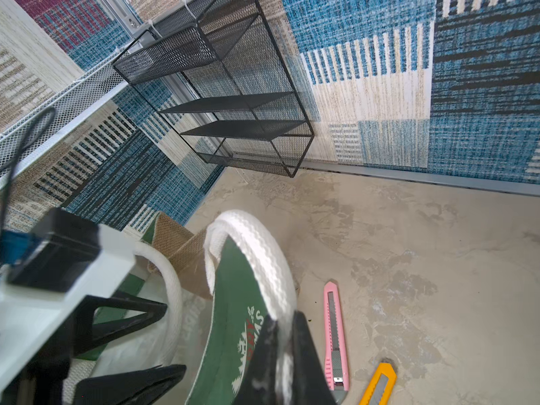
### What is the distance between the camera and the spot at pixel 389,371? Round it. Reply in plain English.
About 12 in from the camera.

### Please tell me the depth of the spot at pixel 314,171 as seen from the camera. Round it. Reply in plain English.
23 in, roughly.

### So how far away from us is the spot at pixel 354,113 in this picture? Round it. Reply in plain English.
18 in or so.

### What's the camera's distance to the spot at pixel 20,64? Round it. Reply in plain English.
I'd say 19 in.

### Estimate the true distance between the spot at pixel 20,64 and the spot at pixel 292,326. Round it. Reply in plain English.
Just about 28 in.

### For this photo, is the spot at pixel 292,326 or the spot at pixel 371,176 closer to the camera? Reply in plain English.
The spot at pixel 292,326 is closest.

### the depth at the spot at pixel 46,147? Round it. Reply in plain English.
Estimated at 18 in.

